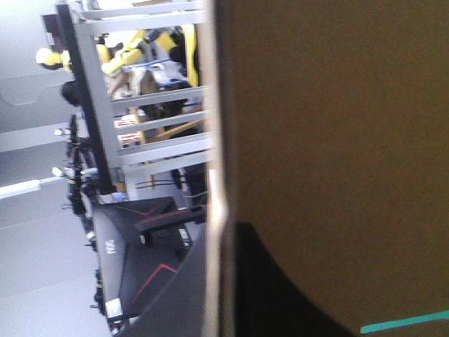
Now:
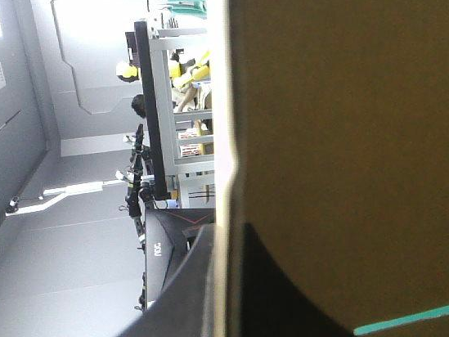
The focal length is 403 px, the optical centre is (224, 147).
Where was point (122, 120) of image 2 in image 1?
[49, 111]
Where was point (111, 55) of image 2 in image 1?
[29, 41]
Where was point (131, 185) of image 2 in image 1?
[72, 181]
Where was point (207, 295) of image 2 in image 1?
on the gripper
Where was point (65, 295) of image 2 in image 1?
[10, 303]
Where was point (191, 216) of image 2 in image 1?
[142, 208]
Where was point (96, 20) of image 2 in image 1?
[6, 2]
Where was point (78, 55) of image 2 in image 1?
out of view
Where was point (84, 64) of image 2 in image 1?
out of view
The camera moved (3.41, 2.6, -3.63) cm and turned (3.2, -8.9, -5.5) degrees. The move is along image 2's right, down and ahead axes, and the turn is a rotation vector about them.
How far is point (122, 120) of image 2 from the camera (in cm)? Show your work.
Match in image 1: (49, 111)
Lens distortion: small
Corrected for the turn = (49, 111) rotated by (-3.2, 8.9, 5.5) degrees = (123, 122)
Disparity in y = 122 − 120 = 2 px, too small to triangulate
Depth ≈ 509.0 cm
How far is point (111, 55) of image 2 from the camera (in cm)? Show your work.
Match in image 1: (29, 41)
Lens distortion: small
Corrected for the turn = (29, 41) rotated by (-3.2, 8.9, 5.5) degrees = (112, 56)
Disparity in x = 112 − 111 = 1 px, too small to triangulate
Depth ≈ 482.0 cm
